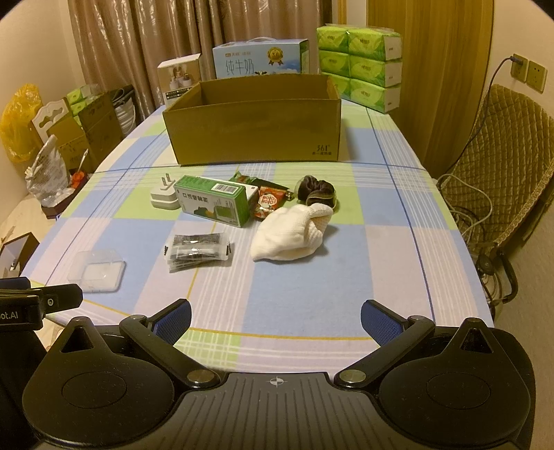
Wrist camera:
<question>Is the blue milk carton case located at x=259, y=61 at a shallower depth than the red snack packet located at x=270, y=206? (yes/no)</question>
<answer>No</answer>
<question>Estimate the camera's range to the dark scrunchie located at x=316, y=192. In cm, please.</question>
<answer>36.8</answer>
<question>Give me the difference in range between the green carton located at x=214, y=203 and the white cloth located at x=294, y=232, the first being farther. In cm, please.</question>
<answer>5.8</answer>
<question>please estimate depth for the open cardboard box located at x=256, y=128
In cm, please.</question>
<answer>43.9</answer>
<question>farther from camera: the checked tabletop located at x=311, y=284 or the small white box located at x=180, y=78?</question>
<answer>small white box</answer>
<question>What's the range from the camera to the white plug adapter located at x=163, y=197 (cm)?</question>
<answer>40.6</answer>
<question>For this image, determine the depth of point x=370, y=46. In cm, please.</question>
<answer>52.0</answer>
